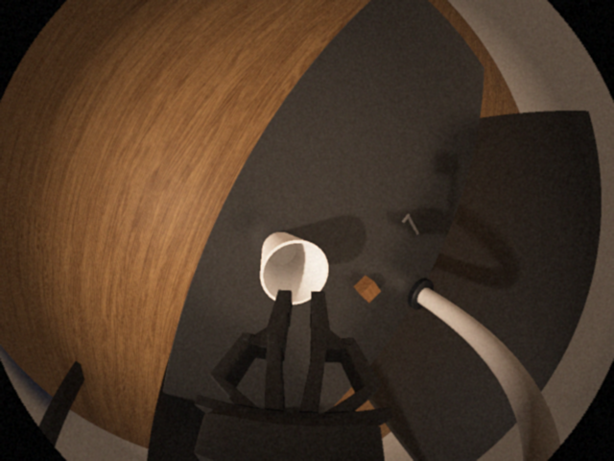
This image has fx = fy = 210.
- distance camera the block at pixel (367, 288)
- Approx. 15.3 inches.
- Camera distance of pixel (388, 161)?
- Approx. 15.2 inches.
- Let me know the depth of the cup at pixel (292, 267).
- Approx. 13.5 inches.
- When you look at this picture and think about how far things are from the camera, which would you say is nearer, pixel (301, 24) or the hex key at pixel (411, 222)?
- The hex key at pixel (411, 222).
